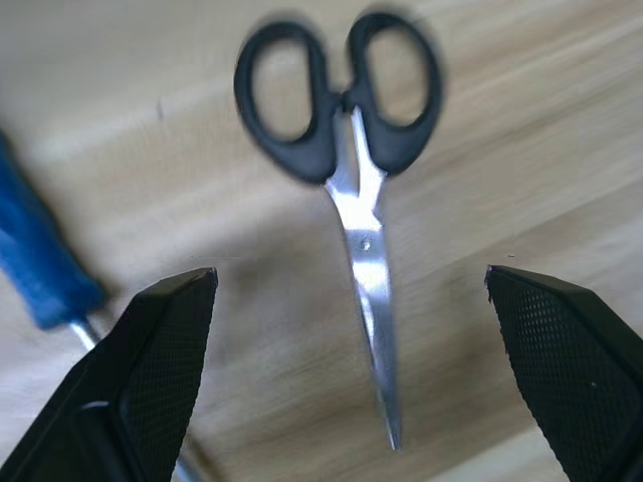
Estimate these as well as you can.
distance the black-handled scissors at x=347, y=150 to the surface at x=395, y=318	55 mm
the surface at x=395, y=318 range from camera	123 mm
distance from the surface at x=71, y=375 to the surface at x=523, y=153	136 mm
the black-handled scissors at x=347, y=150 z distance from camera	123 mm
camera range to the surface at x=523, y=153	130 mm
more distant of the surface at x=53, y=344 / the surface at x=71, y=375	the surface at x=53, y=344
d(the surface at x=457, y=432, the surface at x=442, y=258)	55 mm
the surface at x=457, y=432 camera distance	123 mm
